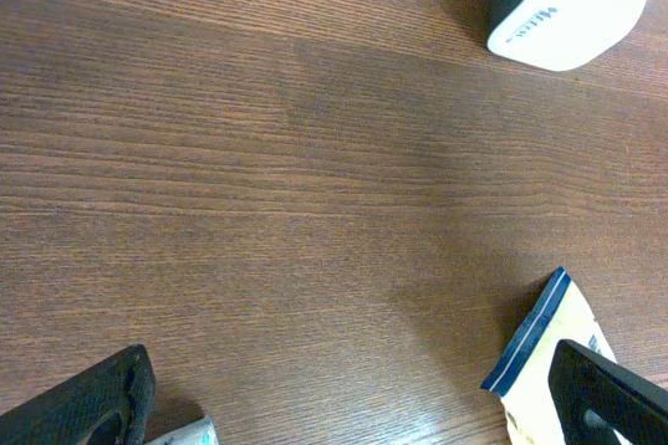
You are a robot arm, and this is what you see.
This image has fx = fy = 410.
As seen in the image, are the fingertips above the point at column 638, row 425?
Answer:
Yes
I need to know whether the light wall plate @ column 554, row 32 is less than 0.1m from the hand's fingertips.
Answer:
No
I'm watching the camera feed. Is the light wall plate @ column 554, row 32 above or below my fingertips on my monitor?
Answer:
Above
